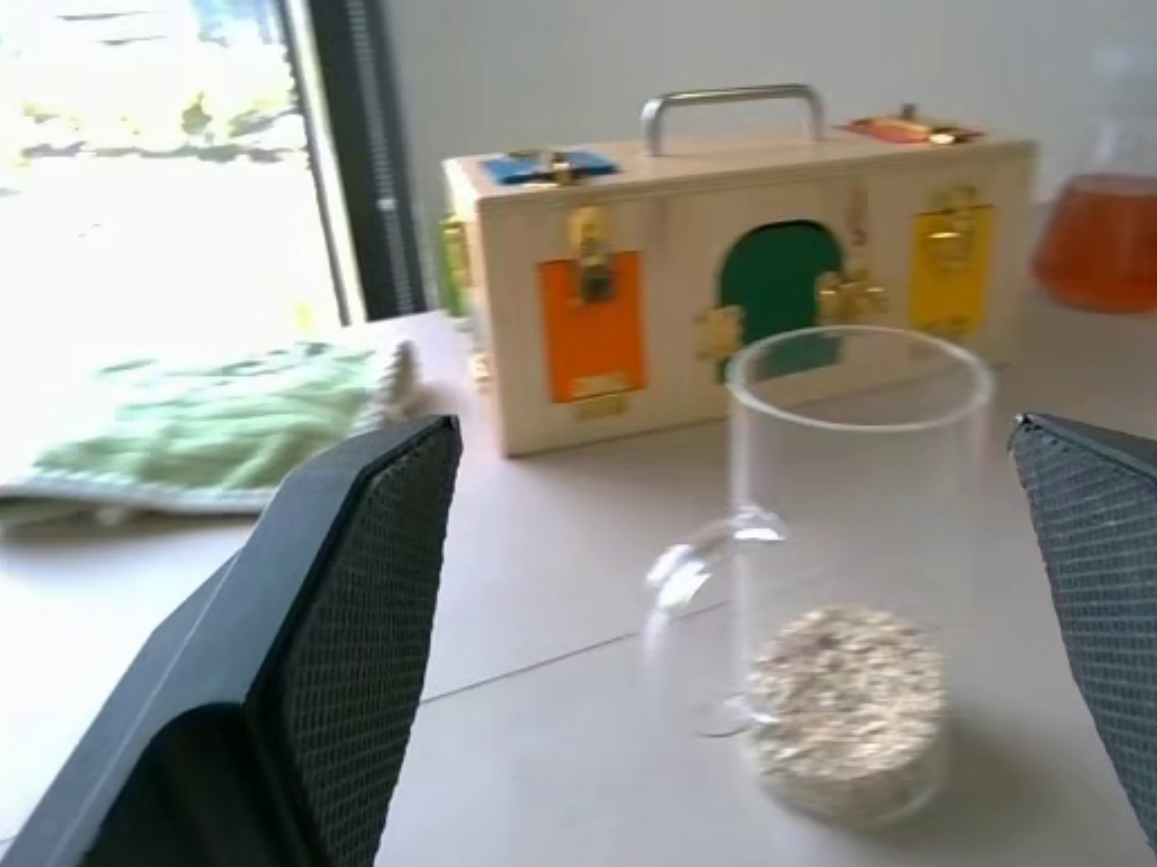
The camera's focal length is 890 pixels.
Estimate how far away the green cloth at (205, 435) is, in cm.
40.1
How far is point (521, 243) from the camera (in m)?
0.39
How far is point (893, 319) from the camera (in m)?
0.47
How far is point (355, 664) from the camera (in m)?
0.07
